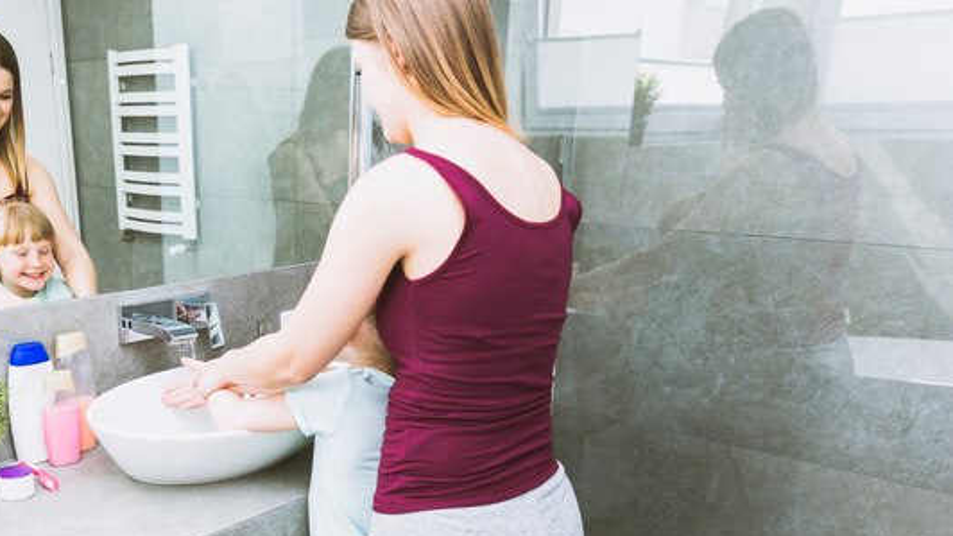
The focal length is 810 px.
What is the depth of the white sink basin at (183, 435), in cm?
134.1
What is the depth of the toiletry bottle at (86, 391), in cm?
152.6
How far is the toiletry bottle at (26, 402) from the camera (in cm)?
144.4
